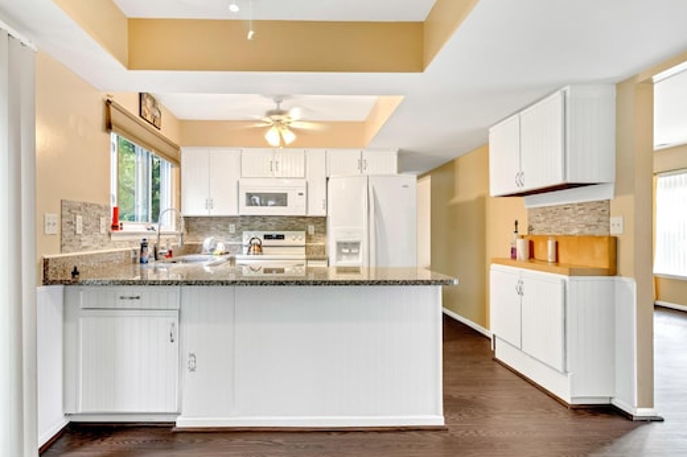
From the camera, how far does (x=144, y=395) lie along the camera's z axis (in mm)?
2232

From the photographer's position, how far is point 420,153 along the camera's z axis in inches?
198

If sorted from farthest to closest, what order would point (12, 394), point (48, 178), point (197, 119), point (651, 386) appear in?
point (197, 119), point (651, 386), point (48, 178), point (12, 394)

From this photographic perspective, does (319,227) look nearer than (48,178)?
No

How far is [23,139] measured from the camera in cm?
175

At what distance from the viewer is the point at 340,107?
417 centimetres

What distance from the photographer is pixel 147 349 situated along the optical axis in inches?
87.7

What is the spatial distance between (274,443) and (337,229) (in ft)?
8.17

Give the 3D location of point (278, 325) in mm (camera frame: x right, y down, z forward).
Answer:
(-379, 554, 2296)

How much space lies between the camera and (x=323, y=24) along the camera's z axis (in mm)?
2409

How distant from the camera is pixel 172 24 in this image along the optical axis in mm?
2339

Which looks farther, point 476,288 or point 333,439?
point 476,288

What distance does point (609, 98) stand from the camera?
9.21ft

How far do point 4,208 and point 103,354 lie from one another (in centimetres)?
98

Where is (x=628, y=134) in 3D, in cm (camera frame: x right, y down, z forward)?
(180, -60, 273)

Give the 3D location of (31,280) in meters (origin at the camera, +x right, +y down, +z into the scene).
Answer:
(-1.47, 0.24, 1.80)

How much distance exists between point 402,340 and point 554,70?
1835 millimetres

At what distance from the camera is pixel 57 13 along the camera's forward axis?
172cm

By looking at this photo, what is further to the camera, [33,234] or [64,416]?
[64,416]

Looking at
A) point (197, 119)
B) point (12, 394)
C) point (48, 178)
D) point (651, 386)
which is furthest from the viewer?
point (197, 119)

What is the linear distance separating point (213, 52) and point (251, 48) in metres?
0.23

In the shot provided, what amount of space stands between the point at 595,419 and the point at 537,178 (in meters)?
1.62

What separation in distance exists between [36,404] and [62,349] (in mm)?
422
